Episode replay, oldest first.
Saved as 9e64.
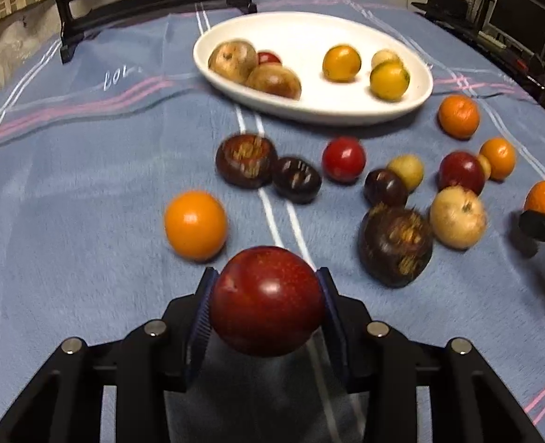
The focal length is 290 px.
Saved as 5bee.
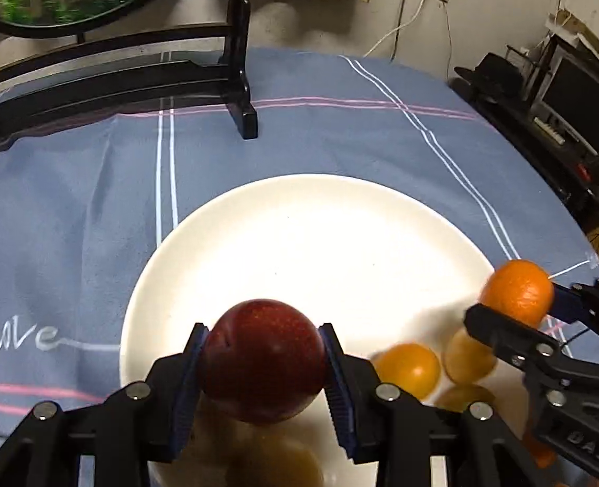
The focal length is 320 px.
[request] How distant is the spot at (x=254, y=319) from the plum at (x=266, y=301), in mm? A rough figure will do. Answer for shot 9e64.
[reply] 7 millimetres.
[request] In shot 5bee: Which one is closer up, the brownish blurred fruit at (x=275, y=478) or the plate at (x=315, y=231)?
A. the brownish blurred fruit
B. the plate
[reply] A. the brownish blurred fruit
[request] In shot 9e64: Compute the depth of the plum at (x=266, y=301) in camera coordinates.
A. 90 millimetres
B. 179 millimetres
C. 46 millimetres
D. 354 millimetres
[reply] A. 90 millimetres
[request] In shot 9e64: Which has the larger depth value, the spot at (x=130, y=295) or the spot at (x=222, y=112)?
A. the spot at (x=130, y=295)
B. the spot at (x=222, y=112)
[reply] B. the spot at (x=222, y=112)
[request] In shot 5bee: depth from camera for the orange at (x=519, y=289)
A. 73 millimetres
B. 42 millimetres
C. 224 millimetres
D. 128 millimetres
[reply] D. 128 millimetres
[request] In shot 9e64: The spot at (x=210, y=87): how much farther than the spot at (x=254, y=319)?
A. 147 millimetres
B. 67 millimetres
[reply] A. 147 millimetres
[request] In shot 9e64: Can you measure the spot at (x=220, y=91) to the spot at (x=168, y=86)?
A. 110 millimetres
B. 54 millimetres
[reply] B. 54 millimetres
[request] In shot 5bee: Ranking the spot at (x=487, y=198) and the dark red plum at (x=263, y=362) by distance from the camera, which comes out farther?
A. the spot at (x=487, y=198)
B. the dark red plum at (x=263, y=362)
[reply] A. the spot at (x=487, y=198)
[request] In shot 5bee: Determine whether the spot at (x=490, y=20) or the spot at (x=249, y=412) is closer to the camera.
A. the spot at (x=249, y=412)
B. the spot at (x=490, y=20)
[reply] A. the spot at (x=249, y=412)
